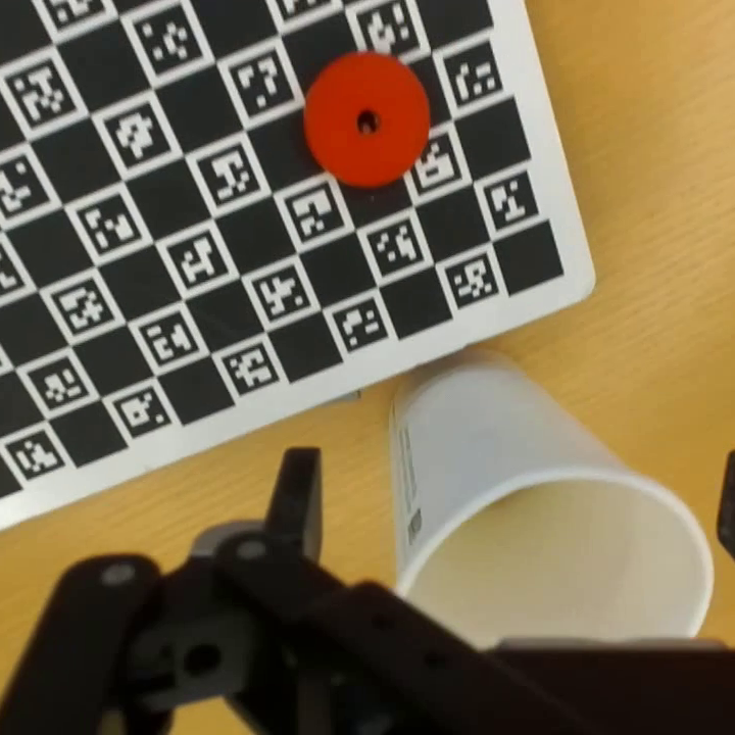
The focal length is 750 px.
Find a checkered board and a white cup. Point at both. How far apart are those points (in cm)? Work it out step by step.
Checkered board: at (64, 274), depth ~ 23.3 cm
White cup: at (554, 549), depth ~ 24.2 cm
Gap across the image ~ 17.8 cm
Depth gap = 24.2 - 23.3 = 0.9 cm
Distance = sqrt(gap across the image**2 + depth gap**2) = sqrt(17.8**2 + 0.9**2) = 17.8 cm
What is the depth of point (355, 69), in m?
0.213
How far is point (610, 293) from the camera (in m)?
0.276
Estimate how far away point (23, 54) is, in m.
0.209
